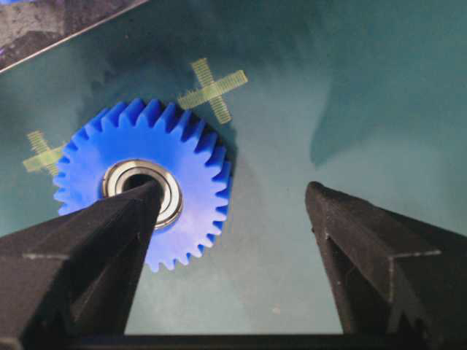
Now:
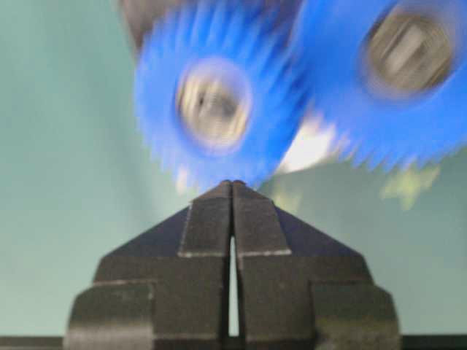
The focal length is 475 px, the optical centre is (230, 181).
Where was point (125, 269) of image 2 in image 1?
on the gripper
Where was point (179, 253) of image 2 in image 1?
on the gripper
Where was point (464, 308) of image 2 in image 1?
hidden
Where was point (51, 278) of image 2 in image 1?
out of view
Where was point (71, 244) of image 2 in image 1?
out of view
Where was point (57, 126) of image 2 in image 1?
out of view
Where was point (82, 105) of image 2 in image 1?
out of view
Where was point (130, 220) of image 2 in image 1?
out of view
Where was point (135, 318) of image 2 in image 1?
on the gripper
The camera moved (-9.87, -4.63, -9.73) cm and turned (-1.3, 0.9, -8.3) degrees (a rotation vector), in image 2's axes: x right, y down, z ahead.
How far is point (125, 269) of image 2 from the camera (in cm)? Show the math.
Match in image 1: it moves with the camera, so can't triangulate
Depth by eye ≈ 8.6 cm
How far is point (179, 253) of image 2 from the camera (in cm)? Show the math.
Match in image 1: it moves with the camera, so can't triangulate
Depth by eye ≈ 9.4 cm
